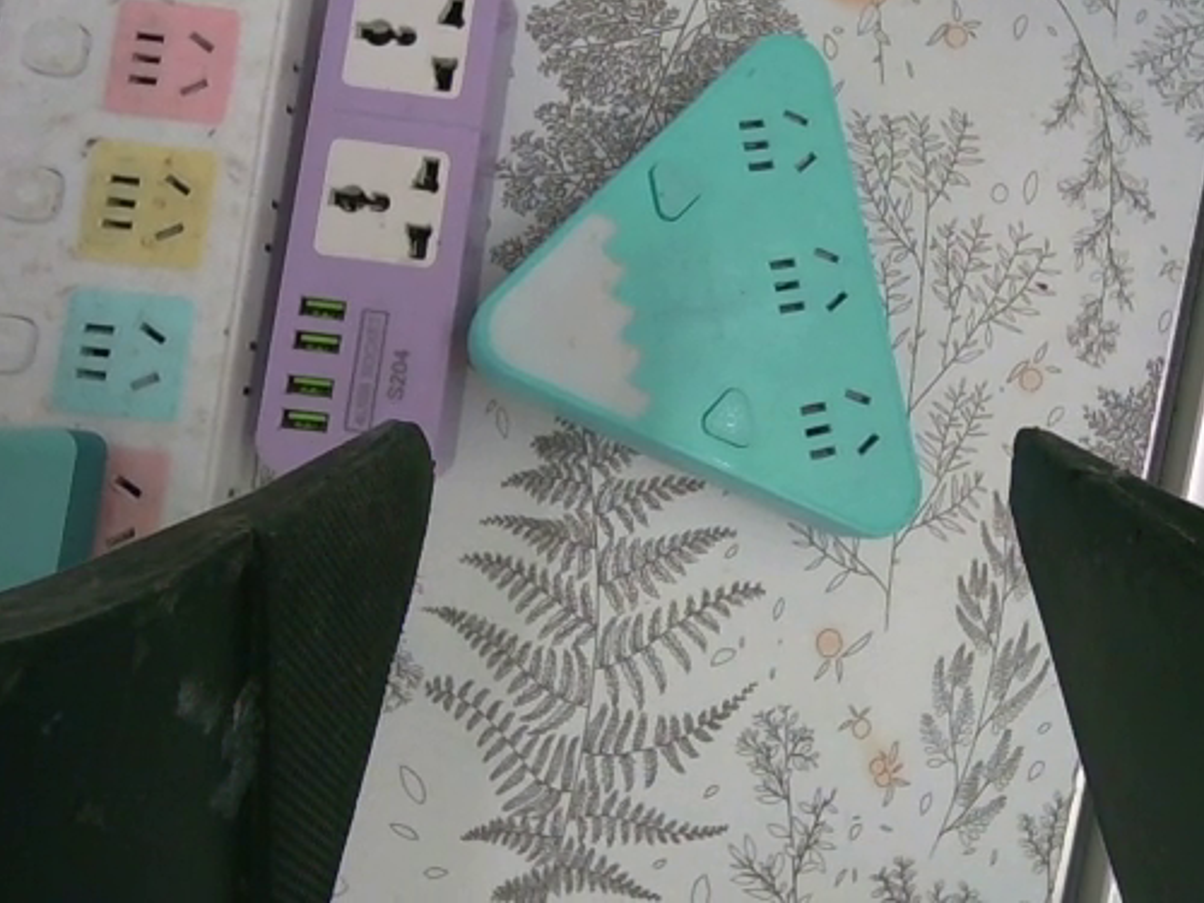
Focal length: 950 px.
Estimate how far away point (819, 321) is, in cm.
27.1
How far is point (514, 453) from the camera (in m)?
0.29
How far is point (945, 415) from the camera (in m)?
0.31
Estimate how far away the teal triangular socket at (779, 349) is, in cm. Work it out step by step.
True size ≈ 12.6 cm
Edges: (616, 175), (919, 498)
Size in the image = √((919 − 616)² + (498 − 175)²) = 443 px
Depth = focal length × true size ÷ size in the image = 950 × 12.6 ÷ 443 = 27.0 cm
